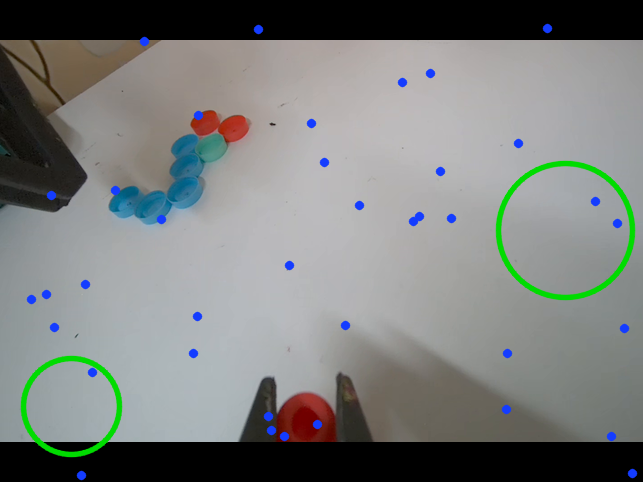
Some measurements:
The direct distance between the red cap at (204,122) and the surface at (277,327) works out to 20.5 cm.
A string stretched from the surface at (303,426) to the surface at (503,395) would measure 9.7 cm.
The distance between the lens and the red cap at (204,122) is 27.6 cm.
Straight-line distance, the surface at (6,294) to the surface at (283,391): 22.8 cm.
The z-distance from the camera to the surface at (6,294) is 21.3 cm.
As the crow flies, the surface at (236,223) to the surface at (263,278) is 5.0 cm.
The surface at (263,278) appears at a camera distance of 18.1 cm.
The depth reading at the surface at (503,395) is 13.1 cm.
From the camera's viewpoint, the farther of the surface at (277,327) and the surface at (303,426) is the surface at (277,327).
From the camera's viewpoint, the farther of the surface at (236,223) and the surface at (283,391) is the surface at (236,223).
